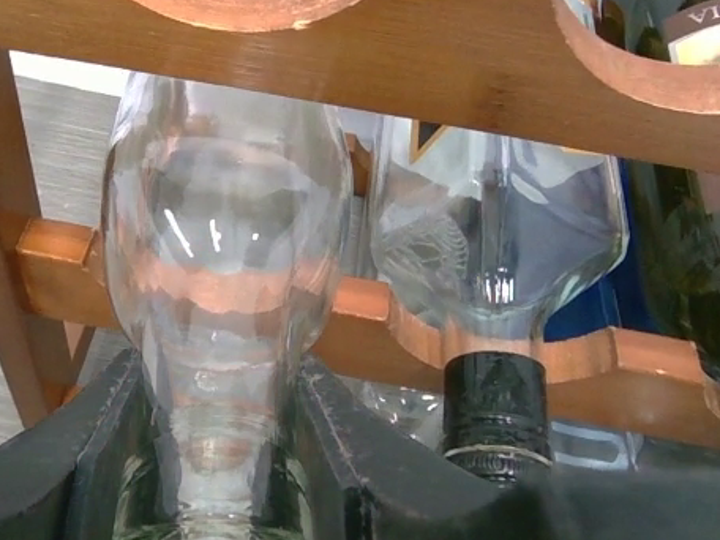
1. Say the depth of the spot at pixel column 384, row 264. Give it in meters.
0.240 meters
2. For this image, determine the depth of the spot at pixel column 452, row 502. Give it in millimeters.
73 millimeters
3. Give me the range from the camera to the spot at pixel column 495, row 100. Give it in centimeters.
15.0 centimeters
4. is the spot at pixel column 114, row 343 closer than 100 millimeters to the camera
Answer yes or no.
no
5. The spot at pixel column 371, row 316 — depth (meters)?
0.211 meters
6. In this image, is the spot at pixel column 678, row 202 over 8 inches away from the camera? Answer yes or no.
yes
